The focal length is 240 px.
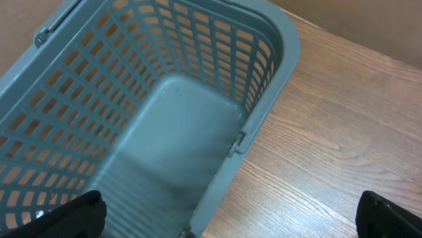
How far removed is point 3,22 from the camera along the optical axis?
0.309m

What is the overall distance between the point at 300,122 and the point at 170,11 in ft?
1.136

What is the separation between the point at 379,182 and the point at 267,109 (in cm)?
39.9

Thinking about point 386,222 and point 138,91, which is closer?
point 386,222

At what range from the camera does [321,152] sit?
479 mm

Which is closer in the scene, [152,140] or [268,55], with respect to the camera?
[268,55]

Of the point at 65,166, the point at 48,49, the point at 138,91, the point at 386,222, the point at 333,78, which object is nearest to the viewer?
the point at 386,222

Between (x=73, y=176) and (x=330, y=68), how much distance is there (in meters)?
0.574

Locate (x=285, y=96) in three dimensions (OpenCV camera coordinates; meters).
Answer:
(0.170, -0.051, 0.529)

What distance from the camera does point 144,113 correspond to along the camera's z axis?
0.493 metres

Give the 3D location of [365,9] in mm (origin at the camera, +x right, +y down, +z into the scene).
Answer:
(327, -233, 485)

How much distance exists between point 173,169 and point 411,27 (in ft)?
1.808

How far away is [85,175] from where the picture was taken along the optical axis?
44.1 centimetres

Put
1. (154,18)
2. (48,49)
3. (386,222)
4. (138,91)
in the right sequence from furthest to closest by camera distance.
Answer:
(138,91) > (154,18) > (48,49) > (386,222)

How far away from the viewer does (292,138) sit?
495 millimetres

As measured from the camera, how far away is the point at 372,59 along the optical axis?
1.743 ft

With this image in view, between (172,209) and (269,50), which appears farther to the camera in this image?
(172,209)

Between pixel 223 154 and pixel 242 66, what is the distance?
0.181 metres

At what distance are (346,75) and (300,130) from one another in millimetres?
175

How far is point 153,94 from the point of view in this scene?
1.623ft

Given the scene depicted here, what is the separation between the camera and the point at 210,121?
1.548ft

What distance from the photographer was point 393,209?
7.1 cm

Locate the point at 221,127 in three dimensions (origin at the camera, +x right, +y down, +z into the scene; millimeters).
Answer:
(20, 16, 465)
